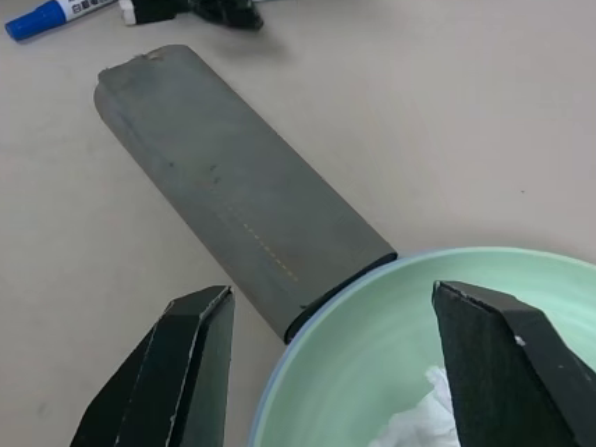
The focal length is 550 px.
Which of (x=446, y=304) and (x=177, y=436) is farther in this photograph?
(x=446, y=304)

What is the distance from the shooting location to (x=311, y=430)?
14.3 cm

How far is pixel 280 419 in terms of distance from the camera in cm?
13.6

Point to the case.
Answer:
(236, 199)

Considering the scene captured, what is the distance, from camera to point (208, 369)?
7.0 cm

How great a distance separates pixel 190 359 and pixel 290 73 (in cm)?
20.2

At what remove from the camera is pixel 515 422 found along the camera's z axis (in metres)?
0.068

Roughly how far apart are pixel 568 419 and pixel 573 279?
0.125 metres

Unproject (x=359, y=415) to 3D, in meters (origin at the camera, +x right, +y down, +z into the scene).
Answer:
(0.017, 0.053, 0.150)

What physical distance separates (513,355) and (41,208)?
0.180 meters

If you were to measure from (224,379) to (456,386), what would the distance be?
0.041 m

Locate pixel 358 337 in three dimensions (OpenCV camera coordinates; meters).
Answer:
(0.018, 0.034, 0.161)

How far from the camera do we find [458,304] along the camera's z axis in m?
0.089

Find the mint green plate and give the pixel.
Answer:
[556,316]

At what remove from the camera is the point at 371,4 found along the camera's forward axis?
0.285 m

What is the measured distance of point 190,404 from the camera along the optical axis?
6.1 cm

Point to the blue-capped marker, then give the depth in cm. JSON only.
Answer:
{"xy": [71, 9], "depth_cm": 24.8}

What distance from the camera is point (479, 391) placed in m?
0.079

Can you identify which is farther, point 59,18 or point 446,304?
point 59,18

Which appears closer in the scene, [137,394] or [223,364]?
[137,394]
